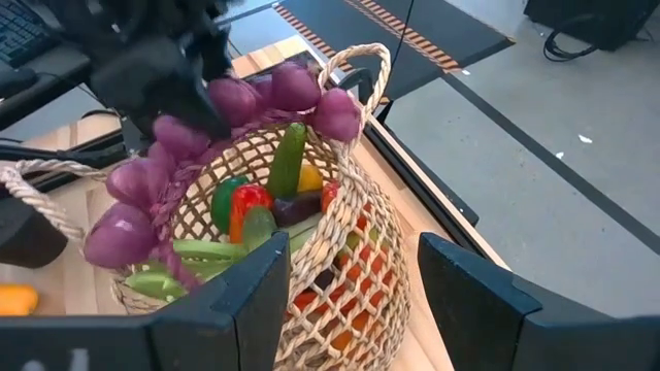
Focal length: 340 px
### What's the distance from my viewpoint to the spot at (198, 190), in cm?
47.3

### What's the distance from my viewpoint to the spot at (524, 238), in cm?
129.9

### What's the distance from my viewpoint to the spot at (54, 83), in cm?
78.3

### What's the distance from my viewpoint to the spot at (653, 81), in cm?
170.6

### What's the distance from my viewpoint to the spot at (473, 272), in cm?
7.6

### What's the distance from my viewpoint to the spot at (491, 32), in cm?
210.0

